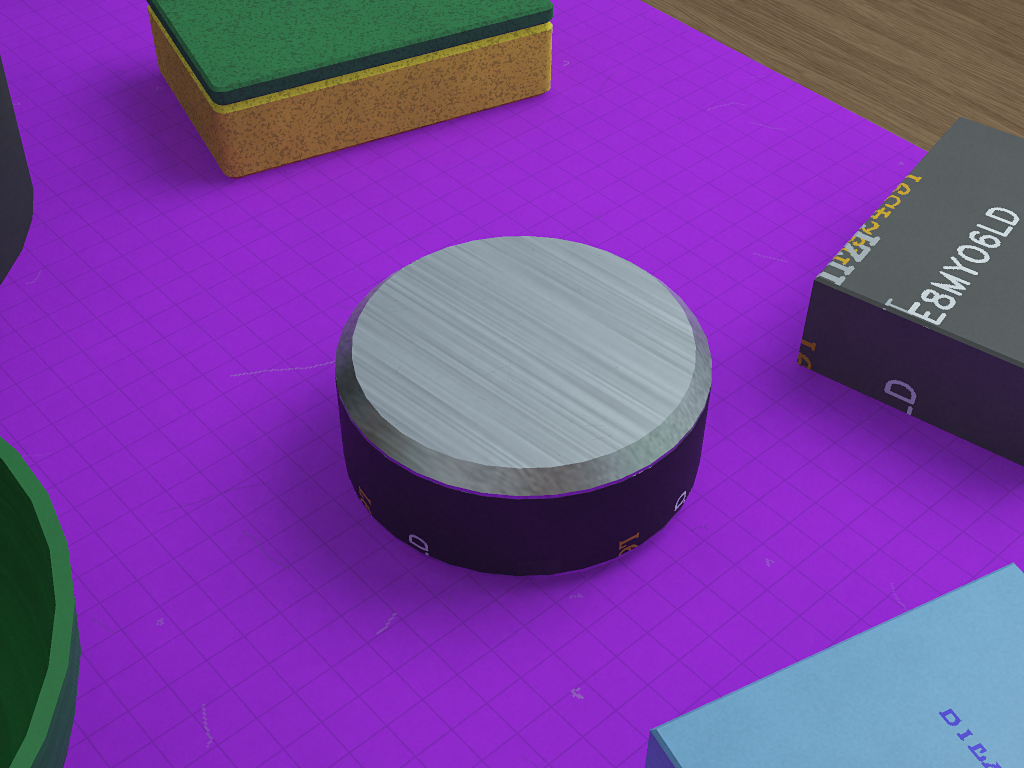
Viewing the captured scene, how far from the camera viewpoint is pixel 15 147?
0.385 meters

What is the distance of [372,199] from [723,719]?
209 mm

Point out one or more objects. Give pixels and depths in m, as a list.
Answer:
- can (522,405): 0.297 m

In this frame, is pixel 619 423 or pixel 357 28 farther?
pixel 357 28

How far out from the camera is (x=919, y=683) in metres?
0.258

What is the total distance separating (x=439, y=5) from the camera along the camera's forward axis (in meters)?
0.426

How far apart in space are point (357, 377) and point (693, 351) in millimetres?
75

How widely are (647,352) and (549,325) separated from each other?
0.023m

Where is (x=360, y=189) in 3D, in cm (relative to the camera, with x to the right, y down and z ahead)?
(-4.5, -5.8, 41.2)

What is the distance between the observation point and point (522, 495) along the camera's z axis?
0.284 meters

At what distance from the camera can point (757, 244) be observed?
0.394 metres

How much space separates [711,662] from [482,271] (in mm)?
105

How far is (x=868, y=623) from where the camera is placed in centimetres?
30.0

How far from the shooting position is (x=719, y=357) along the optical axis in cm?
36.0

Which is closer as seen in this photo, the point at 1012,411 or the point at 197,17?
the point at 1012,411

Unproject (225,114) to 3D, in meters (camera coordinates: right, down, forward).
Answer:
(-0.082, -0.077, 0.397)

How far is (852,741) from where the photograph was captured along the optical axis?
0.249 m

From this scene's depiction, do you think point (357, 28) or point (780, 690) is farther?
point (357, 28)
